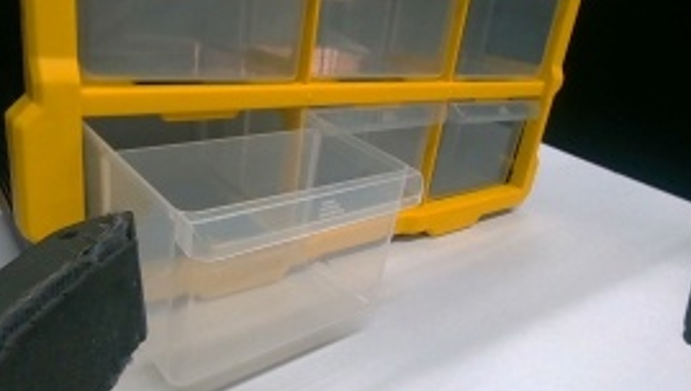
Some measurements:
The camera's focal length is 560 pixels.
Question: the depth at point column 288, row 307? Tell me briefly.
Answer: I'd estimate 245 millimeters.

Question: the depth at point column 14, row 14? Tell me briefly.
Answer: I'd estimate 230 millimeters.

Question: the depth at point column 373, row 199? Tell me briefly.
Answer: I'd estimate 238 millimeters.

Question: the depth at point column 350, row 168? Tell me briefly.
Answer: I'd estimate 290 millimeters.

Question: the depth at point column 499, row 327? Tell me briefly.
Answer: I'd estimate 338 millimeters.

